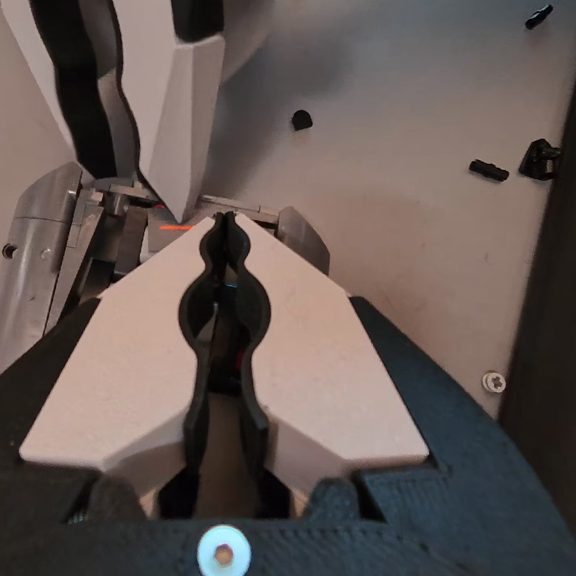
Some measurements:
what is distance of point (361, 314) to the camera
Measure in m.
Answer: 0.094 metres
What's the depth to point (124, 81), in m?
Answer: 0.102 metres
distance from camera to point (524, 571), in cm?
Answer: 5.8 centimetres
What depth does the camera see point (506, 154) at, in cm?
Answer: 21.3 centimetres
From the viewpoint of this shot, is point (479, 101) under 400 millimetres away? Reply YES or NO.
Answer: YES
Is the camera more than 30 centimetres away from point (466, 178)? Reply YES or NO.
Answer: NO
